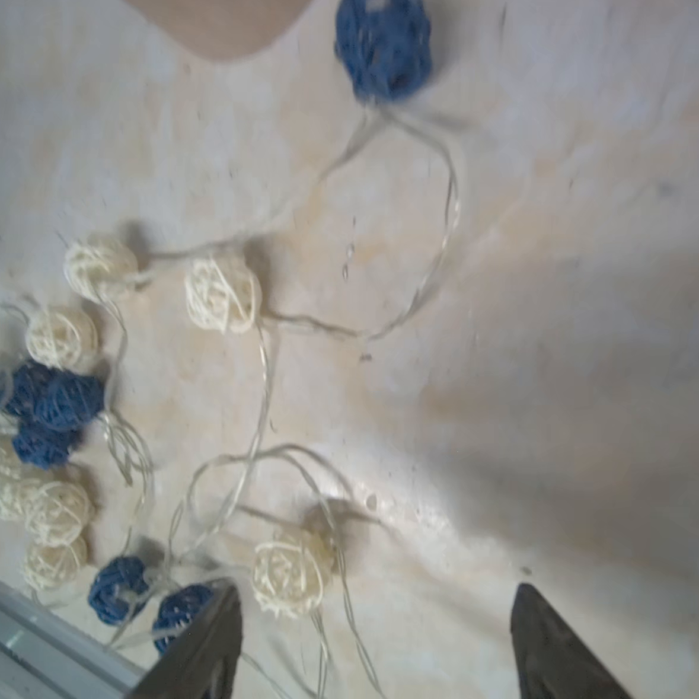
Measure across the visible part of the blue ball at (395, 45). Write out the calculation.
Physical size ≈ 2.8 cm
Opposite edges: (335, 45), (429, 45)
Apparent size = 429 - 335 = 94 px
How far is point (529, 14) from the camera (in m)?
0.110
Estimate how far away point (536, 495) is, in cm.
12.0
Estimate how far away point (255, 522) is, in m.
0.172
